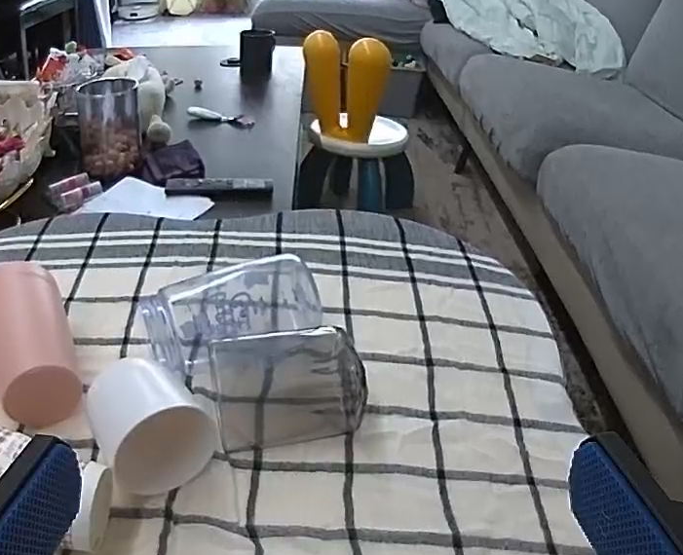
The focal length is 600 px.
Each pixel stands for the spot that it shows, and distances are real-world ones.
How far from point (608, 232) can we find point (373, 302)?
0.579 meters

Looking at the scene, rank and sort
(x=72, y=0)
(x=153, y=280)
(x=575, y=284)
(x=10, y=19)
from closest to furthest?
1. (x=153, y=280)
2. (x=575, y=284)
3. (x=10, y=19)
4. (x=72, y=0)

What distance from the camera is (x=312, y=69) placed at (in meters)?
1.403

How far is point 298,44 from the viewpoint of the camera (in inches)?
95.34

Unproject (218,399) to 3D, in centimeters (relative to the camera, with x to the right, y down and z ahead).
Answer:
(-7.7, 7.7, 36.9)

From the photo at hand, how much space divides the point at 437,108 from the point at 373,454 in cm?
230.5

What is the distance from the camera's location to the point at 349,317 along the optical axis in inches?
19.65

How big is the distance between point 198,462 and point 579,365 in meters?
0.877

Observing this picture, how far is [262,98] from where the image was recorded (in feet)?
4.196

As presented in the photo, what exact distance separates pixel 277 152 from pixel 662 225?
2.142 ft

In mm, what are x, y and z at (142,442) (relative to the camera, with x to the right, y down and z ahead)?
(-111, 93, 314)

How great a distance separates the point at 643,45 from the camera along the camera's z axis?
1.725 m

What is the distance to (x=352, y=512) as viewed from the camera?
1.127 ft

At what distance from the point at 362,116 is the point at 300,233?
91.7cm

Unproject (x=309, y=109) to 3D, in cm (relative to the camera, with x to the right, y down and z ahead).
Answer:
(-8.0, -42.2, 147.1)

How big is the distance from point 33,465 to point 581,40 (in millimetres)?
2178

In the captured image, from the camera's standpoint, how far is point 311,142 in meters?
1.487

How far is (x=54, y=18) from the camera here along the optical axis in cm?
271.2

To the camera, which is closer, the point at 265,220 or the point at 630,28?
the point at 265,220

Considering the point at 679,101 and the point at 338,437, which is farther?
the point at 679,101

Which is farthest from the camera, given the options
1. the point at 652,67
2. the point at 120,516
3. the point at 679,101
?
the point at 652,67

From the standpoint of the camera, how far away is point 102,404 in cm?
32.6

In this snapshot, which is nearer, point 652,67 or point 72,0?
point 652,67
